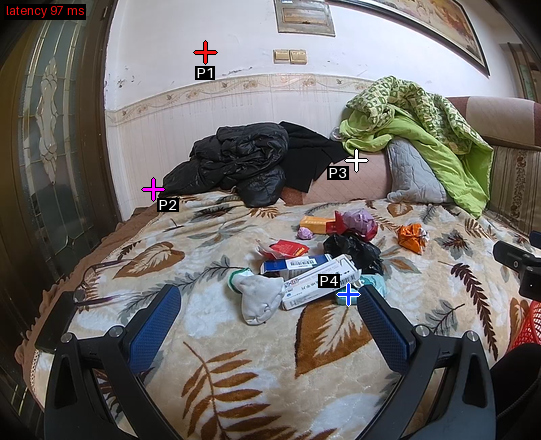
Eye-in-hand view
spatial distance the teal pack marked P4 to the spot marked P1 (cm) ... 118.8
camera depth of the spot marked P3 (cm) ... 76.8
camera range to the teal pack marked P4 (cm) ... 25.9
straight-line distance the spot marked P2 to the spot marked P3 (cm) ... 102.8
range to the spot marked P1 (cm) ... 75.9
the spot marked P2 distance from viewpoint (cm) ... 100.6
